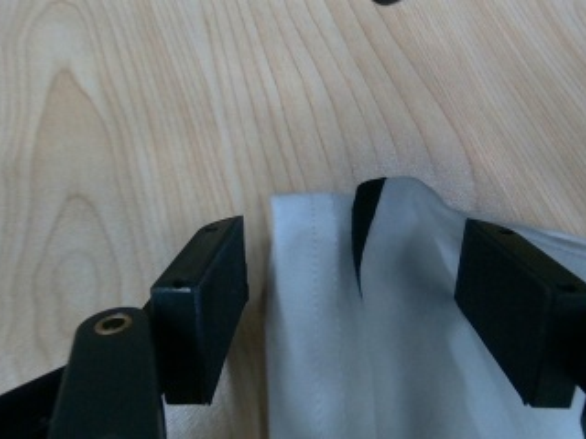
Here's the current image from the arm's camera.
| point (502, 317) compared to point (303, 205), nearer | Point (502, 317) |
| distance camera to point (295, 310) | 3.7 inches |
| point (548, 269) distance from lens | 2.7 inches |
| point (99, 284) distance from viewpoint | 4.5 inches |
| range to point (154, 194) | 5.0 inches |
